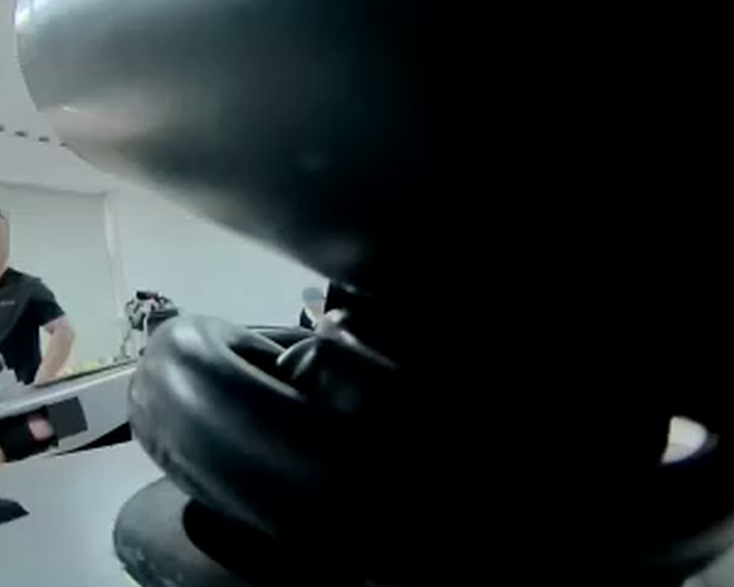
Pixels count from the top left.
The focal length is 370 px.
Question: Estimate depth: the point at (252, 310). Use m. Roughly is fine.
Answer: The point at (252, 310) lies at roughly 4.6m from the camera.

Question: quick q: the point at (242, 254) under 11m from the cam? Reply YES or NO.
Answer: YES

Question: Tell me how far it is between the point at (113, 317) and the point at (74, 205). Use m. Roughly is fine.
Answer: The Euclidean distance from the point at (113, 317) to the point at (74, 205) measures 1.3m.

